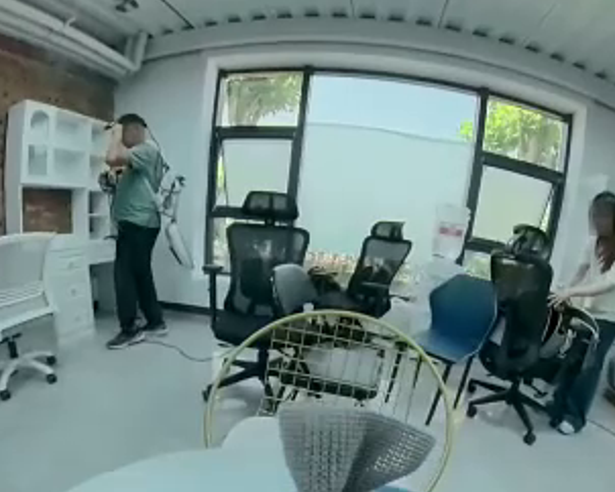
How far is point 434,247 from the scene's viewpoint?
2404 mm

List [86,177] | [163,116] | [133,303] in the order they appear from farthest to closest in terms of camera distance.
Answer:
1. [163,116]
2. [86,177]
3. [133,303]

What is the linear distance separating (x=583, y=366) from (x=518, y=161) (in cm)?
206.8

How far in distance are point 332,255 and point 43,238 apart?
2.359m

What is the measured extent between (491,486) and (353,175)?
273.0 centimetres

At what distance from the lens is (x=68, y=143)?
7.915 feet

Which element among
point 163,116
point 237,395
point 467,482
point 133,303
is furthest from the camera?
point 163,116

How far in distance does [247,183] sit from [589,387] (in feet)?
11.106

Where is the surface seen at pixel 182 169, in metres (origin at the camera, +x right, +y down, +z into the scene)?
(-1.224, -0.799, 3.072)

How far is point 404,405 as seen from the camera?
1606 millimetres

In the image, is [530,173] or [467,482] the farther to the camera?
[530,173]

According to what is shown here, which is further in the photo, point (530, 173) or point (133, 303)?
point (530, 173)

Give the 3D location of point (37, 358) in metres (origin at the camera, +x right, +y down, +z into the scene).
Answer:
(-1.798, 0.606, 1.567)

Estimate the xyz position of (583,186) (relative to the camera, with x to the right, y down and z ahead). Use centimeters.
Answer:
(248.3, -73.2, 237.2)

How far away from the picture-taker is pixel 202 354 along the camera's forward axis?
2083mm

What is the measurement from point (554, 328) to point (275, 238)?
1726mm

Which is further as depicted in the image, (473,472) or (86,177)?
(86,177)

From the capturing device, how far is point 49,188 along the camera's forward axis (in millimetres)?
2400

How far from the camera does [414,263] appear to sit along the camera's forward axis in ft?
9.636

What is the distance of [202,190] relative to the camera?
311.0 cm

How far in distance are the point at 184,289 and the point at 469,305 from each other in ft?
8.748

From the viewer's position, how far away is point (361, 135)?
303.0cm

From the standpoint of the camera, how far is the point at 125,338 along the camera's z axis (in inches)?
82.89
